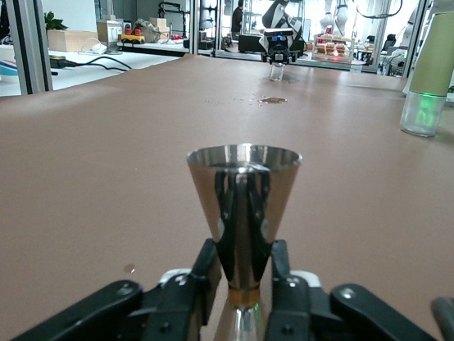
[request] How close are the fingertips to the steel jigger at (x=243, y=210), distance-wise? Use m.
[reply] 0.065 metres
